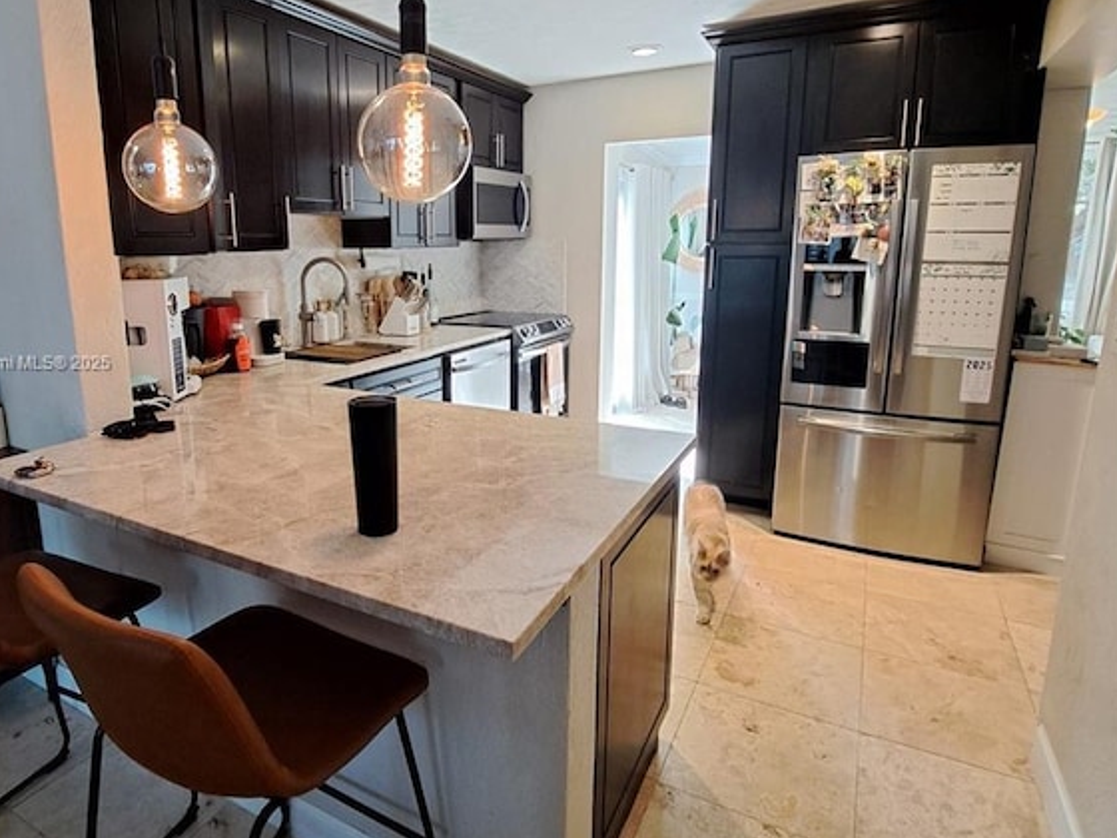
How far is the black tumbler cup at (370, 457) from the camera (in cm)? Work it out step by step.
Edges: (372, 395), (376, 538)
True span ≈ 26.1 cm
Apparent span = √((376 − 372)² + (538 − 395)²) = 143 px
Focal length ≈ 660 px
Distance = focal length × true span / apparent span = 660 × 26.1 / 143 = 120.5 cm
